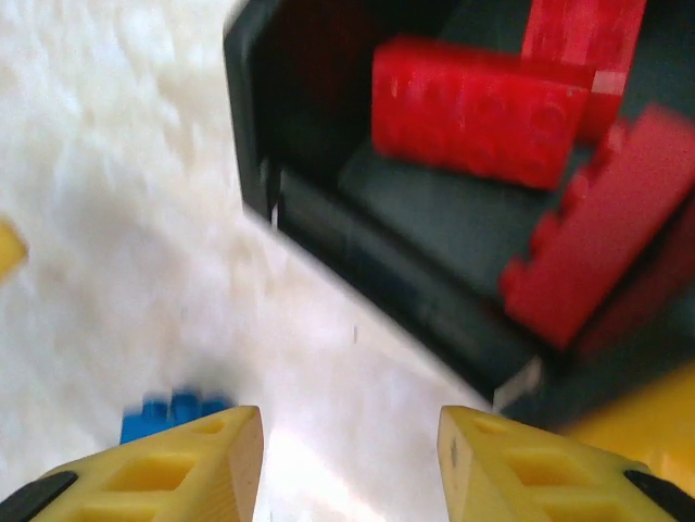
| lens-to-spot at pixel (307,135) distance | 139 mm |
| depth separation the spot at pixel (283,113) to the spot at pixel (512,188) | 27 mm |
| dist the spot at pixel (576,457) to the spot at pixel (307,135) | 114 mm |
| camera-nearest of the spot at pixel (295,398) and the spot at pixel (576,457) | the spot at pixel (576,457) |
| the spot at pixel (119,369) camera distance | 204 mm |
